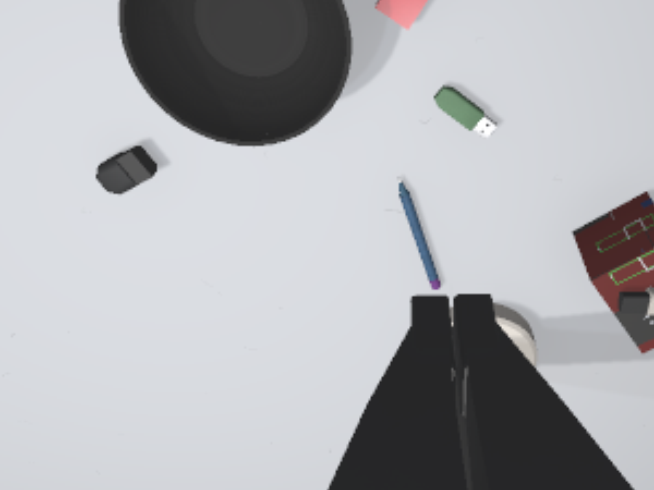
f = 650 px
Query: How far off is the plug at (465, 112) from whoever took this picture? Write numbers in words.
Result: Forty centimetres
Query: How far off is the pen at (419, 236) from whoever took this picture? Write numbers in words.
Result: Forty-six centimetres
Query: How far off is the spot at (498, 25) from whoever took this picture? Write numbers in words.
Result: Thirty-eight centimetres
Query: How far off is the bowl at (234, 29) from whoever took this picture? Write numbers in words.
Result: Forty centimetres
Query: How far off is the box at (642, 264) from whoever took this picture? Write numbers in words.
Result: Thirty-nine centimetres
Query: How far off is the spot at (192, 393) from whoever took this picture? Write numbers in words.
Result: Fifty-nine centimetres
